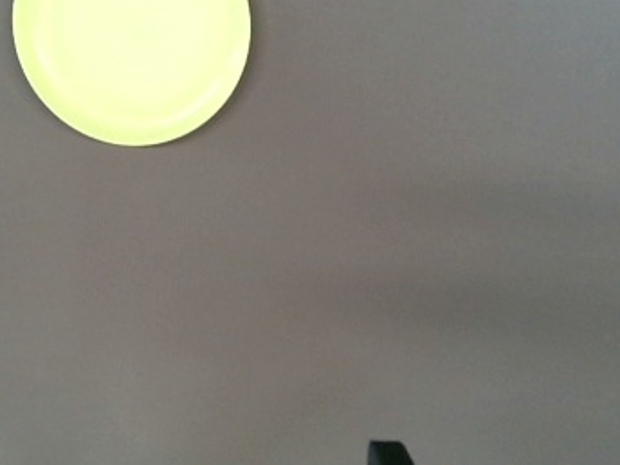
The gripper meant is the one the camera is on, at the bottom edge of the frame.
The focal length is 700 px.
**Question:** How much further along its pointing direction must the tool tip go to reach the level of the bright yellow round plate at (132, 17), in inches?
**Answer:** Approximately 16.2in

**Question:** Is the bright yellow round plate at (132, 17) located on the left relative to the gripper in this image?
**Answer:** Yes

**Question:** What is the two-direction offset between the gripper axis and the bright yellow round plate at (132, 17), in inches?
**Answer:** 2.0in left; 6.4in up

